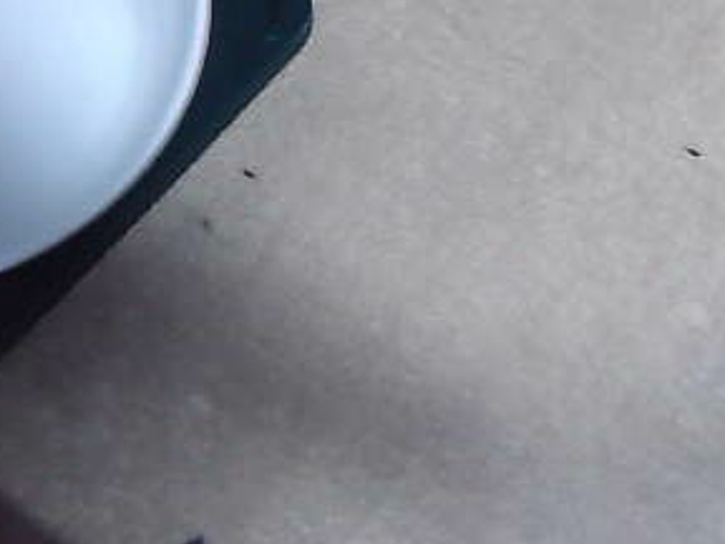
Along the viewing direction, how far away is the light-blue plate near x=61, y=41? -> Roughly 43.6 cm.
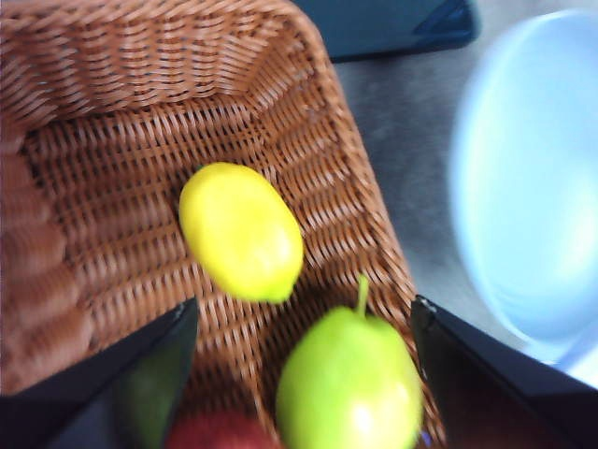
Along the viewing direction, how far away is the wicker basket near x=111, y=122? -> Roughly 23.7 cm.
